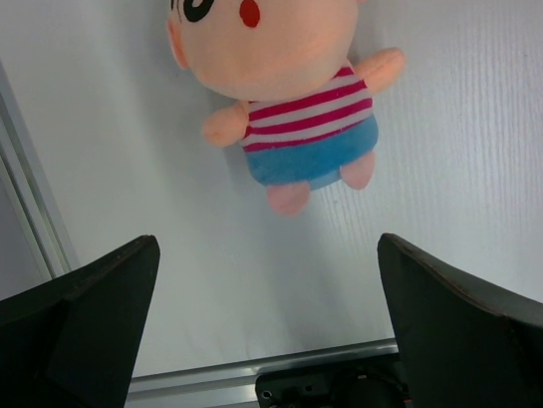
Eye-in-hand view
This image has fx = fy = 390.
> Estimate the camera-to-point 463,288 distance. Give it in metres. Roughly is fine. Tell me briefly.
It's roughly 0.09 metres from the lens.
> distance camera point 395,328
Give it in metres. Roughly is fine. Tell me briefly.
I'd estimate 0.13 metres.
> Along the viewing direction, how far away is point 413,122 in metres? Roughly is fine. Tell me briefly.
0.29 metres, roughly.
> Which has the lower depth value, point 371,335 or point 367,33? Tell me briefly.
That would be point 367,33.
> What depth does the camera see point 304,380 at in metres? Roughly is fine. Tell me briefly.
That's 0.36 metres.
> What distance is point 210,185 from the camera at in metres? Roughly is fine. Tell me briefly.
0.32 metres, roughly.
